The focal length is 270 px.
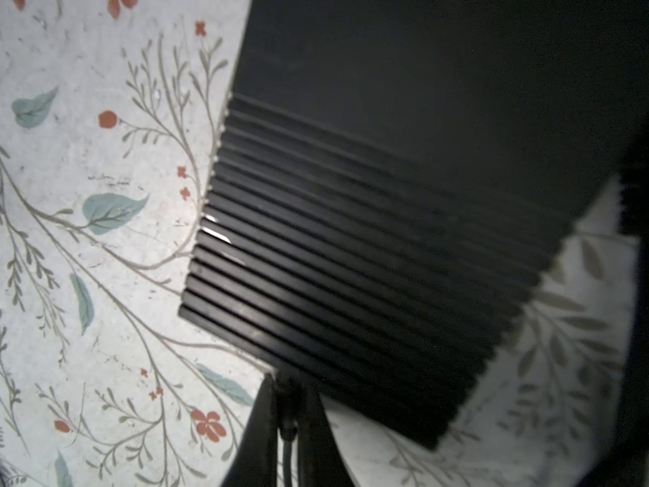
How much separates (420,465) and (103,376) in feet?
0.43

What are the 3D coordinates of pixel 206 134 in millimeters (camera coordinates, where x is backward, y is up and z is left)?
(-81, 32, 37)

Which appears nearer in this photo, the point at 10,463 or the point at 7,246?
the point at 7,246

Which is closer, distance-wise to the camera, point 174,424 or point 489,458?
point 489,458

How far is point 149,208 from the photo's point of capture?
0.09 m

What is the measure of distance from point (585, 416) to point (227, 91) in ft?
0.42

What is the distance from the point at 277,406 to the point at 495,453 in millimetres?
68

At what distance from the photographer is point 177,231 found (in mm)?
90

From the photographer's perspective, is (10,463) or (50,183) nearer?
(50,183)

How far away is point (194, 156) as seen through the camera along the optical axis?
8.3 cm

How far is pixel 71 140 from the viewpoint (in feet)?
0.29

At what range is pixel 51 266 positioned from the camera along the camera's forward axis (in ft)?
0.34

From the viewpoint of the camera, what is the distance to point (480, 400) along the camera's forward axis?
88mm

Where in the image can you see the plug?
[287, 427]

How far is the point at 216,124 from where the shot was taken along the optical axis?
0.260 feet

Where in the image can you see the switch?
(398, 236)

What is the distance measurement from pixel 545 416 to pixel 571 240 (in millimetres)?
47

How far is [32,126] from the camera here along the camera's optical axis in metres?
0.09

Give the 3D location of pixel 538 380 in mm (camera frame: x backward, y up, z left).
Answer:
(-84, -35, -57)
